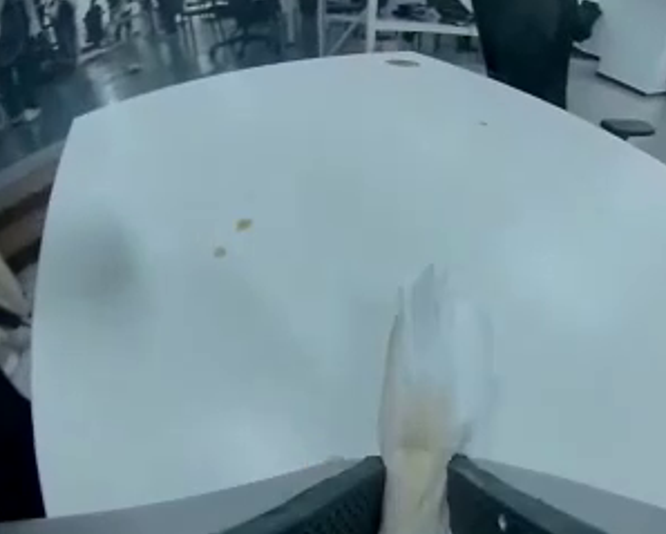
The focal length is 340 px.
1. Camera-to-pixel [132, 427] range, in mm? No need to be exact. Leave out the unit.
130
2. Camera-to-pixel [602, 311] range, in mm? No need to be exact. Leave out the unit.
151
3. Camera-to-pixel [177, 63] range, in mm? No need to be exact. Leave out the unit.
3179
